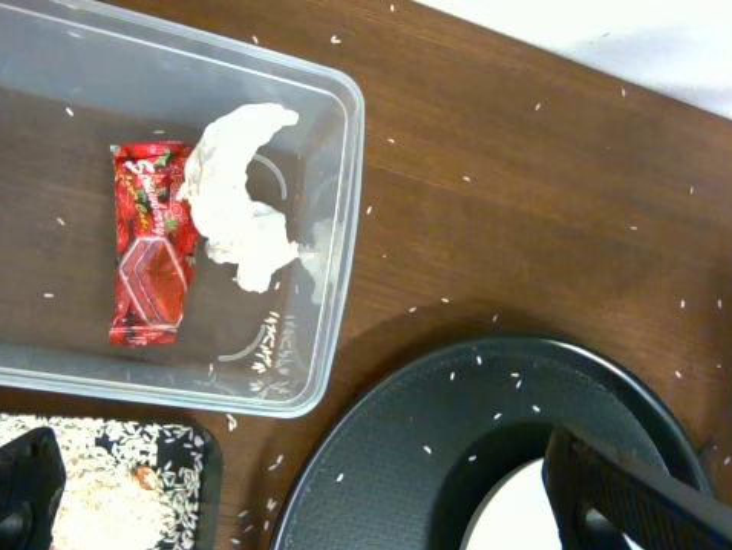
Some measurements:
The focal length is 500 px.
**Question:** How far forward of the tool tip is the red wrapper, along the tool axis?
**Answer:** Around 9.3 inches forward.

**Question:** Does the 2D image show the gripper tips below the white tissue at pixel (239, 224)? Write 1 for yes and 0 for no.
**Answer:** 1.

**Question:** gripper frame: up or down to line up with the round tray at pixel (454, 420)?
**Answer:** For pointing at the round tray at pixel (454, 420), the required vertical shift in the gripper frame is down.

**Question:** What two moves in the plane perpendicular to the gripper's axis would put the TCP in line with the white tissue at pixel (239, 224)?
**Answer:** Go 1.7 inches to the left and 1.6 inches down.

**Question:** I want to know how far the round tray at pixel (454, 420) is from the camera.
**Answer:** About 14.2 inches.

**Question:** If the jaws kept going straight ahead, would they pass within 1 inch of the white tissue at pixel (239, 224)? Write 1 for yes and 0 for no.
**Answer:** 0

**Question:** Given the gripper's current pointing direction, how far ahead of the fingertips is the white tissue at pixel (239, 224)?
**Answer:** Approx. 9.3 inches.

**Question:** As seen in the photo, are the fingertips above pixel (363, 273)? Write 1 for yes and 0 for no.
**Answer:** 0.

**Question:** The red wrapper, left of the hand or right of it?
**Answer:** Left, I think.

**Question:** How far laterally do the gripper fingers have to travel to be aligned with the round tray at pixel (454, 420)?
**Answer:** Close to 4.2 inches to the right.

